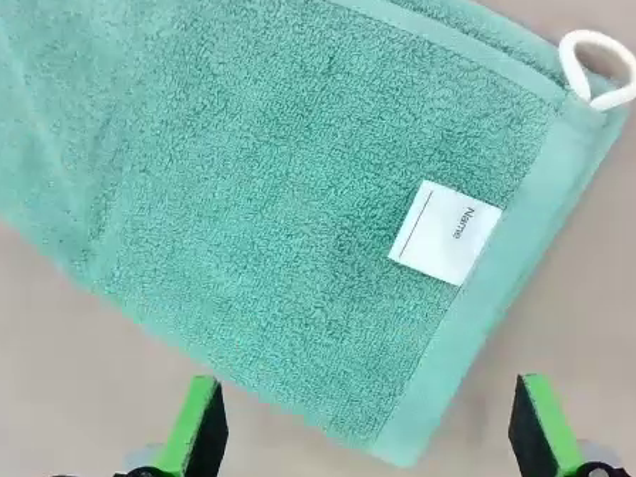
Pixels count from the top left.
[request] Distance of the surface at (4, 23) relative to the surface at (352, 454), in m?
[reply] 0.280 m
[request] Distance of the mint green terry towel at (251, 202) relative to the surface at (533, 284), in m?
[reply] 0.116 m
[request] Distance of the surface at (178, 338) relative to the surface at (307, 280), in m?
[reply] 0.073 m
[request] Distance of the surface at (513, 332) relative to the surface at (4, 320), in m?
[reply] 0.277 m
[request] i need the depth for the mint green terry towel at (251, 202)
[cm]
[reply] 20.7 cm
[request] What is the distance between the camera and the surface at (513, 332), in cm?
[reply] 19.2 cm
